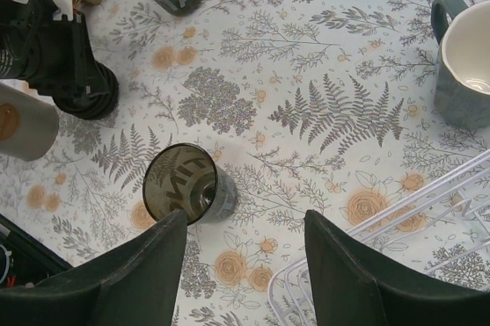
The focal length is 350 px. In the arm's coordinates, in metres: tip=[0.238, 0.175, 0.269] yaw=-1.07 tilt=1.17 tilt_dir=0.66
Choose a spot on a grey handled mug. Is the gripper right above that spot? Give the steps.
Grey handled mug: pixel (482, 62)
Where the gripper would land: (329, 249)
Error right in the picture ≈ 0.155 m
Error up in the picture ≈ 0.158 m
Picture right, in the arm's axes = (cos(yaw), sin(yaw)) = (cos(-1.07), sin(-1.07)) = (0.480, -0.877)
Picture up, in the arm's axes = (-sin(yaw), cos(yaw)) = (0.877, 0.480)
Move = error right · picture right + error up · picture up = 0.155 · (0.480, -0.877) + 0.158 · (0.877, 0.480) = (0.213, -0.060) m
New position = tip + move = (0.238, 0.175) + (0.213, -0.060) = (0.451, 0.115) m
Distance to move = √(0.213² + (-0.060)²) = 0.221 m
Lined up (within 0.02 m)? 0.221 ≥ 0.02, so no
